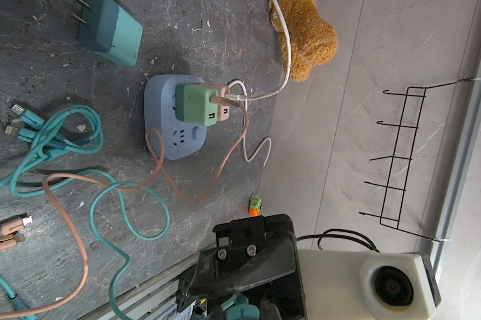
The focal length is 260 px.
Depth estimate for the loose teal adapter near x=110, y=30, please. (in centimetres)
22.3 centimetres
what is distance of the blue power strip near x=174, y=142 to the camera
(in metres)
0.325 metres
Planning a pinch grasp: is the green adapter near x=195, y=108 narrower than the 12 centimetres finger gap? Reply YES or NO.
YES
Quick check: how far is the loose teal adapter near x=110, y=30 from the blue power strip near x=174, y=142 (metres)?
0.131 metres
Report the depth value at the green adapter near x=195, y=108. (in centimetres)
29.9 centimetres
